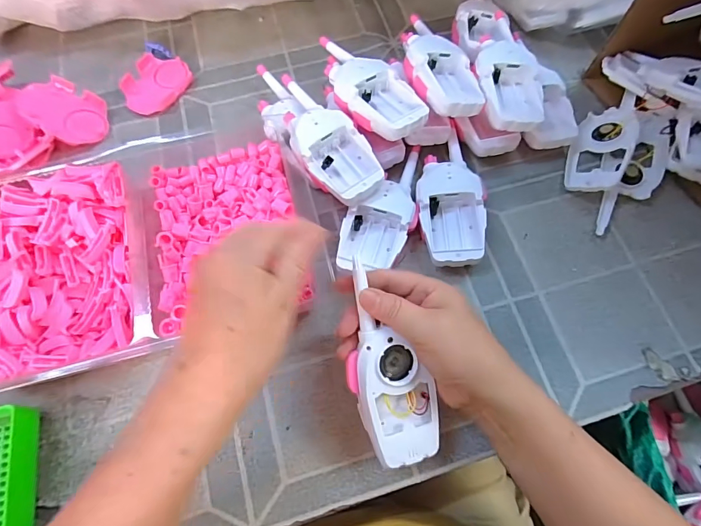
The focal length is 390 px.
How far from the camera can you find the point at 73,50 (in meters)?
0.51

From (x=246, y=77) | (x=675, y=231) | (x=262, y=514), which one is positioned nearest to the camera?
(x=262, y=514)

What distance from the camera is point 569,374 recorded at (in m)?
0.36

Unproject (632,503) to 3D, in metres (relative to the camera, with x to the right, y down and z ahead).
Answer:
(0.190, 0.162, 0.267)

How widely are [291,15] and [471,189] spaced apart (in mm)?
350

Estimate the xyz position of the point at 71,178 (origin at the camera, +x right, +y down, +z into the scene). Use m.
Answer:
(-0.260, -0.079, 0.365)

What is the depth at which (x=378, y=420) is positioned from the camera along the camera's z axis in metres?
0.30

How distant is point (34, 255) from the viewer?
36.0 cm

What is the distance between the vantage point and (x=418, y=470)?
1.085ft

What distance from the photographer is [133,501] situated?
0.21 metres

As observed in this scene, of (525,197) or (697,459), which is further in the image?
(697,459)

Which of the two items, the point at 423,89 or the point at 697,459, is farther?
the point at 697,459

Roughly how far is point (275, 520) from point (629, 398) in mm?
320

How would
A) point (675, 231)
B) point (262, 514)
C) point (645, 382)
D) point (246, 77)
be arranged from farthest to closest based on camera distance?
1. point (246, 77)
2. point (675, 231)
3. point (645, 382)
4. point (262, 514)

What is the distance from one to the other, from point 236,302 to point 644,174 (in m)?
0.45

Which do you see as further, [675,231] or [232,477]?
[675,231]

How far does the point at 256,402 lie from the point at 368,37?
45.5cm

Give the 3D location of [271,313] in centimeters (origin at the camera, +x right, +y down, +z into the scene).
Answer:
(-4.7, 3.0, 23.4)

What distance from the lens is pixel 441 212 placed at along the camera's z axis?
39.9cm

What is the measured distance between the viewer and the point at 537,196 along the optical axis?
421mm

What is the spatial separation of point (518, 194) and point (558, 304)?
4.86 inches

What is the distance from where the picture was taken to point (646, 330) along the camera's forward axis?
372 mm

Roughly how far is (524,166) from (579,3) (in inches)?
8.40
